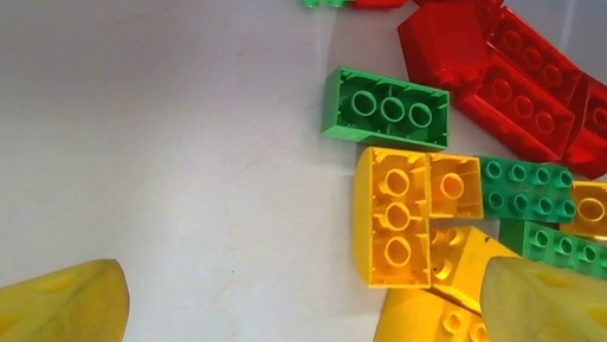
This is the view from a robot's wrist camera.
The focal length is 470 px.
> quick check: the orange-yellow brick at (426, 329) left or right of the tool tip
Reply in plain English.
With respect to the fingers, the orange-yellow brick at (426, 329) is located on the right.
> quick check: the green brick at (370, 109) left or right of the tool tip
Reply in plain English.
With respect to the fingers, the green brick at (370, 109) is located on the right.
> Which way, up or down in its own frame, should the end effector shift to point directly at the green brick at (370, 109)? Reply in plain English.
In the gripper's frame, the vertical direction toward the green brick at (370, 109) is down.
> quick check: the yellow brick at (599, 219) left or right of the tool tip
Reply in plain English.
With respect to the fingers, the yellow brick at (599, 219) is located on the right.
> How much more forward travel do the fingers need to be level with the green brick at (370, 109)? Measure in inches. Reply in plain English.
In the pointing direction, the distance still to close between the jaws and the green brick at (370, 109) is 5.5 in.
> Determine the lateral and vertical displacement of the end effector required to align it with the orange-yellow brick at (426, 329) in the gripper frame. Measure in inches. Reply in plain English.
The in-plane displacement from the gripper axis to the orange-yellow brick at (426, 329) amounts to 2.3 in to the right and 4.4 in down.
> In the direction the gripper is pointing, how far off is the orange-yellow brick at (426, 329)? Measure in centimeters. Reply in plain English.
The along-axis distance from the fingertips to the orange-yellow brick at (426, 329) works out to 8.0 cm.
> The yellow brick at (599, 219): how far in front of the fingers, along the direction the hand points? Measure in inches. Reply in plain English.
Counting only the direction the gripper points, the yellow brick at (599, 219) is ahead of the jaw tips by 5.4 in.
